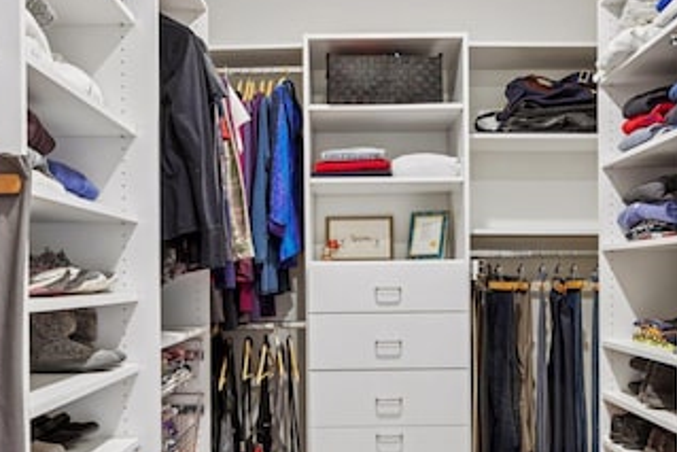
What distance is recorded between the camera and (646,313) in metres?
2.40

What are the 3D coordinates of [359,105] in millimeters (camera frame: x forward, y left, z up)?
(2822, -85, 467)

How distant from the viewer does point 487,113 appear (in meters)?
2.94

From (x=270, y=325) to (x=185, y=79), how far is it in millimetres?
1268

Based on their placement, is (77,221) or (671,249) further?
(671,249)

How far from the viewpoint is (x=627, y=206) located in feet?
7.64

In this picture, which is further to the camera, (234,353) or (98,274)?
(234,353)

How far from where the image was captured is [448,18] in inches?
124

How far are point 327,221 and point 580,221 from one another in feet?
3.60

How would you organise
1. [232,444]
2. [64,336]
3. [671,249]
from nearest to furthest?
[64,336], [671,249], [232,444]

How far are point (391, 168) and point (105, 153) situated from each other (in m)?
1.29

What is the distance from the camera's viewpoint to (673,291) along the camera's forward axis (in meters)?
2.39

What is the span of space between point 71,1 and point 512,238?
2052 millimetres

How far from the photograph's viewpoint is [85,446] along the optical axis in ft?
5.30

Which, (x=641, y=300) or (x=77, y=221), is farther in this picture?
(x=641, y=300)

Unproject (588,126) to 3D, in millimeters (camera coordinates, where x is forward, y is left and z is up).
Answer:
(2818, -990, 386)

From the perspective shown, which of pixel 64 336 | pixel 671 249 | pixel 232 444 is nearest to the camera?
pixel 64 336

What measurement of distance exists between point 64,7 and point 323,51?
1.40 m

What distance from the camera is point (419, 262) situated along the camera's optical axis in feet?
8.73

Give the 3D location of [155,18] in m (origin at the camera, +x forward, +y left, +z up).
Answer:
(1.83, 0.46, 0.52)

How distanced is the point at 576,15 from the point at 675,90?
1260 mm

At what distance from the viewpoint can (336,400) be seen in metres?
2.62

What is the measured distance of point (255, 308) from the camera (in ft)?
9.10
